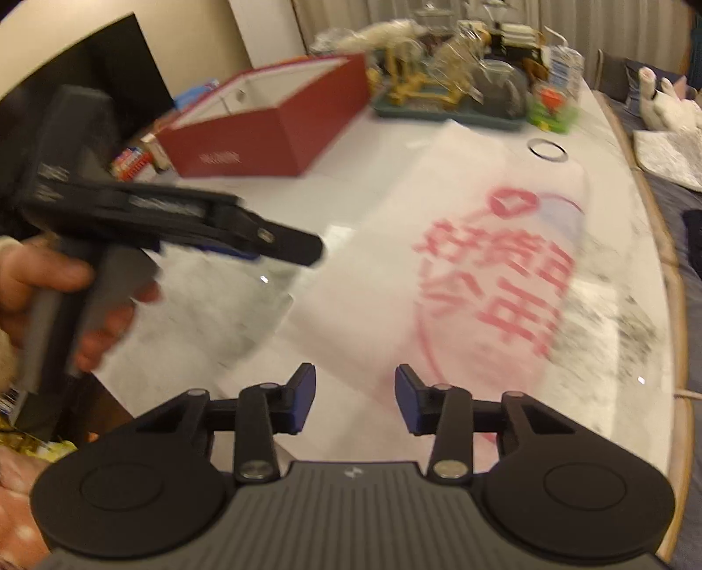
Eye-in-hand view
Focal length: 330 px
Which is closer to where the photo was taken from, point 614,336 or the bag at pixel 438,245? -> Point 614,336
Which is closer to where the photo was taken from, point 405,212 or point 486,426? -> Point 486,426
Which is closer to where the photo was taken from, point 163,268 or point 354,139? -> Point 163,268
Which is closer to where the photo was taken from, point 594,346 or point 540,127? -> Point 594,346
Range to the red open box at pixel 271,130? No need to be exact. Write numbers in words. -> Thirty-four centimetres
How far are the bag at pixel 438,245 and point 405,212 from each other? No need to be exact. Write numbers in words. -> Six centimetres
